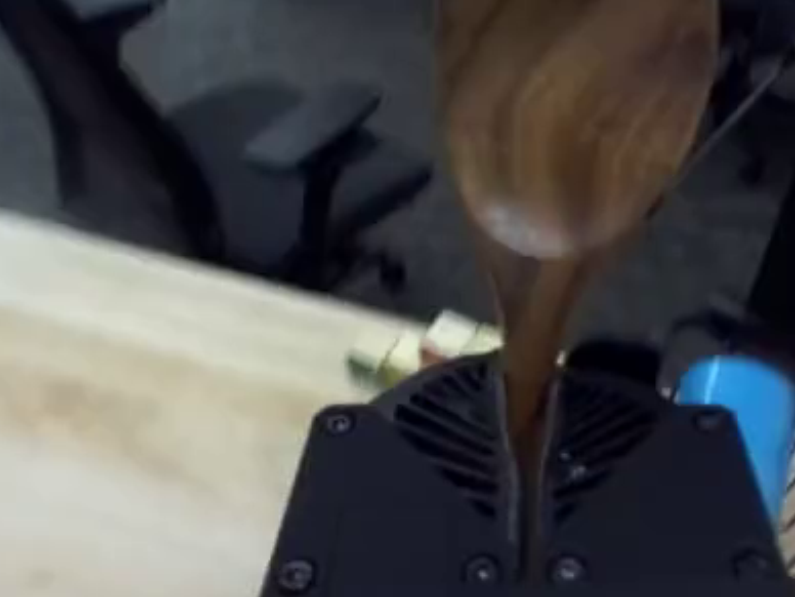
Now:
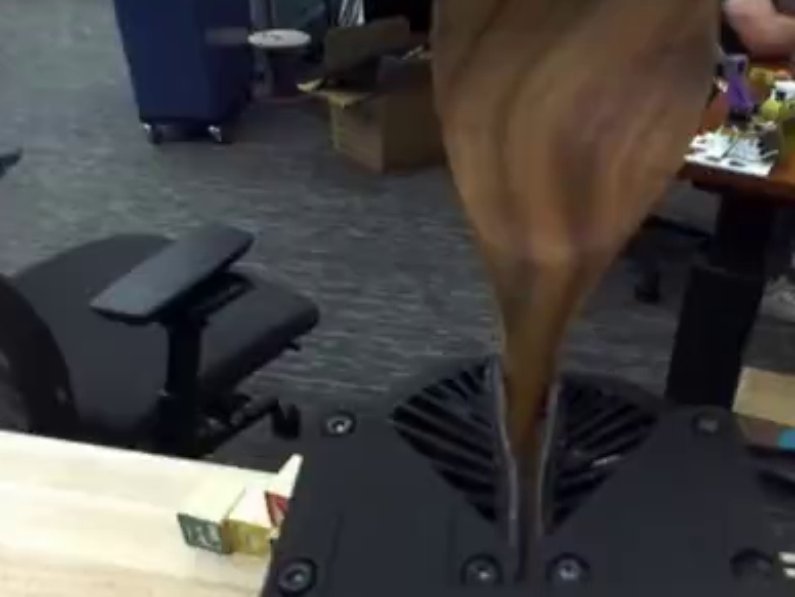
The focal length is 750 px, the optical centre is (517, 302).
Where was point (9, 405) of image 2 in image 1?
[170, 237]
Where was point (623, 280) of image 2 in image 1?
[726, 161]
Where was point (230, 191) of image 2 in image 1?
[344, 36]
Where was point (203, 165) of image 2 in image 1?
[318, 5]
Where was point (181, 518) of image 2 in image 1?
[348, 361]
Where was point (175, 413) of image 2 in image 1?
[307, 257]
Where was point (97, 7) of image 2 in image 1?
out of view
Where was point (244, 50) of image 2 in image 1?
out of view
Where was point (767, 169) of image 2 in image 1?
out of view
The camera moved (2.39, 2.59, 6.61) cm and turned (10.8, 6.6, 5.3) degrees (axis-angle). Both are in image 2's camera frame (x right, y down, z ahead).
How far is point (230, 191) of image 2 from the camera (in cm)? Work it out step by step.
In image 1: (344, 36)
Lens distortion: small
Corrected for the turn = (344, 36) rotated by (-10.8, -6.6, -5.3) degrees = (243, 201)
Disparity in x = 243 - 230 = 13 px
Pixels from centre = 243 - 517 = -274 px
Depth = (focal length * move right - pixels from centre * move ahead) / disparity = (750 * 2.39 - (-274) * 6.61) / 13 = (1792.5 - (-1811.14)) / 13 = 3603.64 / 13 = 277.2 cm
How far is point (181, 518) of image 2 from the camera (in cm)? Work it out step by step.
In image 1: (348, 361)
Lens distortion: small
Corrected for the turn = (348, 361) rotated by (-10.8, -6.6, -5.3) degrees = (260, 533)
Disparity in x = 260 - 181 = 79 px
Pixels from centre = 260 - 517 = -257 px
Depth = (focal length * move right - pixels from centre * move ahead) / disparity = (750 * 2.39 - (-257) * 6.61) / 79 = (1792.5 - (-1698.77)) / 79 = 3491.27 / 79 = 44.2 cm
